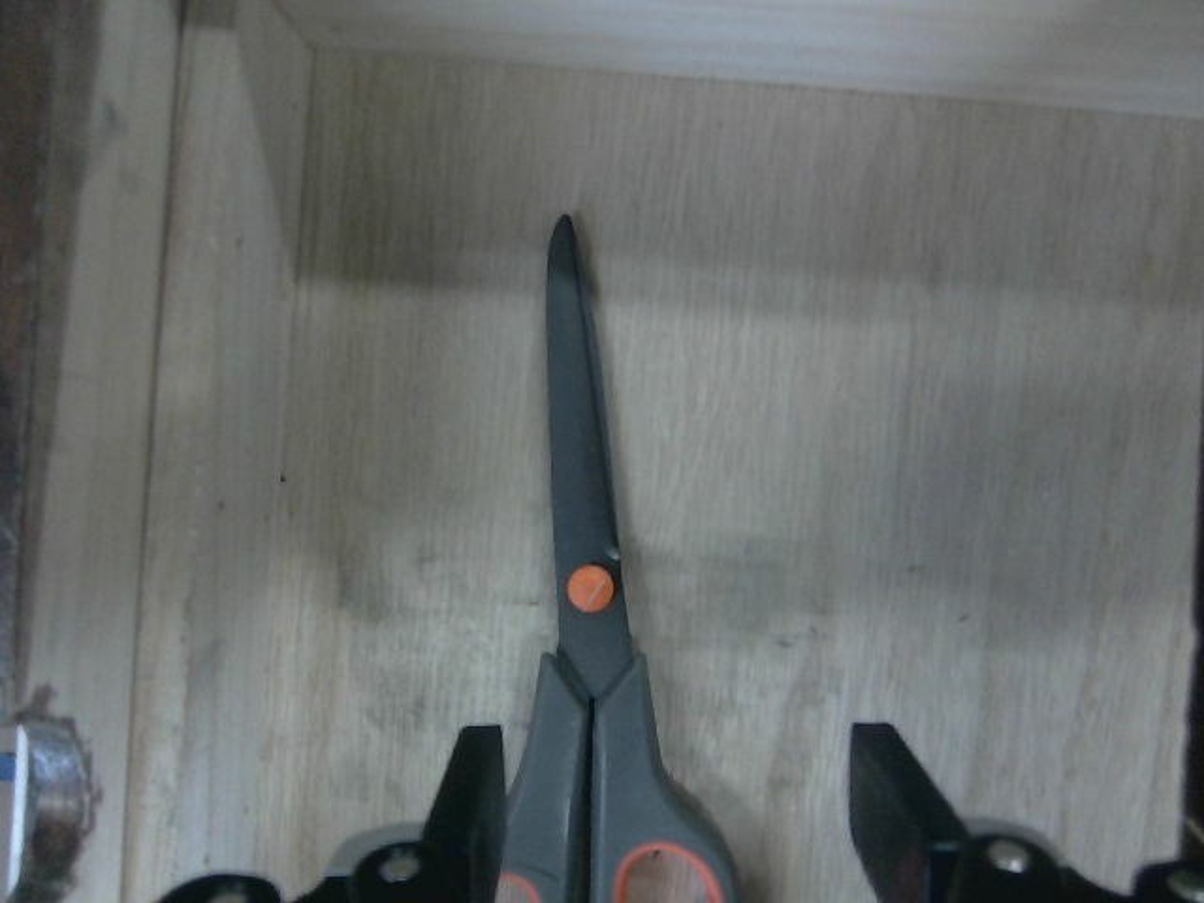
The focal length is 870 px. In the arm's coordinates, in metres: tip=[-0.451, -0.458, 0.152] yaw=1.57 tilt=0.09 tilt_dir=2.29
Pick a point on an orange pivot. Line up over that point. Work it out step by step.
Orange pivot: pixel (591, 584)
Going straight down, the gripper lands at: (656, 715)
Error right in the image ~ -0.014 m
Error up in the image ~ 0.028 m
Image right, in the arm's axes = (cos(yaw), sin(yaw)) = (cos(1.57), sin(1.57)) = (0.001, 1.000)
Image up, in the arm's axes = (-sin(yaw), cos(yaw)) = (-1.000, 0.001)
Move = error right * image right + error up * image up = -0.014 * (0.001, 1.000) + 0.028 * (-1.000, 0.001) = (-0.028, -0.014) m
New position = tip + move = (-0.451, -0.458) + (-0.028, -0.014) = (-0.479, -0.472) m
Distance to move = sqrt((-0.028)**2 + (-0.014)**2) = 0.031 m
Lined up already (within 0.02 m)? 0.031 >= 0.02, so no
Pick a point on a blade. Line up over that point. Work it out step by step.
Blade: pixel (595, 640)
Going straight down, the gripper lands at: (656, 715)
Error right in the image ~ -0.013 m
Error up in the image ~ 0.016 m
Image right, in the arm's axes = (cos(yaw), sin(yaw)) = (cos(1.57), sin(1.57)) = (0.001, 1.000)
Image up, in the arm's axes = (-sin(yaw), cos(yaw)) = (-1.000, 0.001)
Move = error right * image right + error up * image up = -0.013 * (0.001, 1.000) + 0.016 * (-1.000, 0.001) = (-0.016, -0.013) m
New position = tip + move = (-0.451, -0.458) + (-0.016, -0.013) = (-0.467, -0.471) m
Distance to move = sqrt((-0.016)**2 + (-0.013)**2) = 0.021 m
Lined up already (within 0.02 m)? 0.021 >= 0.02, so no
